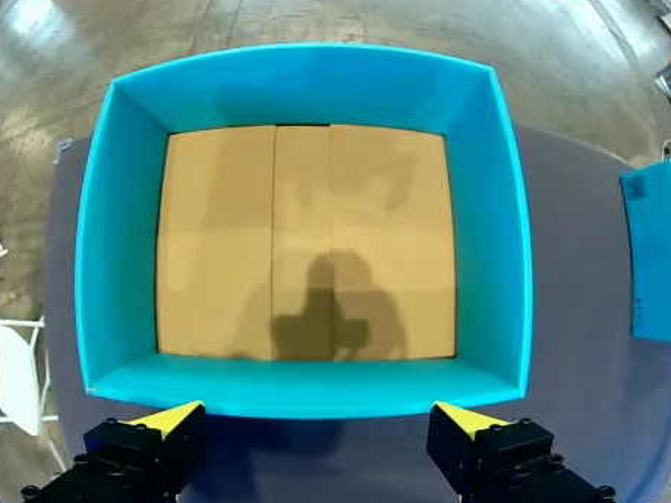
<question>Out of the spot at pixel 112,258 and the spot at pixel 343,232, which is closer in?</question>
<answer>spot at pixel 112,258</answer>
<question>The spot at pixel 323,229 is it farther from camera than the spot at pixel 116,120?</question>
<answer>Yes</answer>
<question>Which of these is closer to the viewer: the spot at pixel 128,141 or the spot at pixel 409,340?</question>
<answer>spot at pixel 128,141</answer>
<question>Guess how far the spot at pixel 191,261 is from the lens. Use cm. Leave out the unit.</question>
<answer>33.0</answer>
